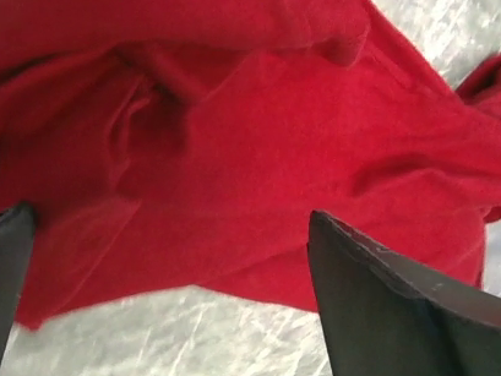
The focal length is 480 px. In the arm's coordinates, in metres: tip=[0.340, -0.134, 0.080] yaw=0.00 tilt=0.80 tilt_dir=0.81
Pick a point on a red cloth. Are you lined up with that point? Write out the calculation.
Red cloth: pixel (178, 80)
Going straight down, the gripper lands at: (107, 176)
Gap right in the image ≈ 0.034 m
Gap up in the image ≈ 0.033 m
Image right, in the arm's axes = (cos(yaw), sin(yaw)) = (cos(0.00), sin(0.00)) = (1.000, 0.000)
Image up, in the arm's axes = (-sin(yaw), cos(yaw)) = (0.000, 1.000)
Move = gap right × image right + gap up × image up = 0.034 × (1.000, 0.000) + 0.033 × (0.000, 1.000) = (0.034, 0.033) m
Target = tip + move = (0.340, -0.134) + (0.034, 0.033) = (0.374, -0.101) m
Distance to move = √(0.034² + 0.033²) = 0.047 m
Lined up (within 0.02 m)? 0.047 ≥ 0.02, so no
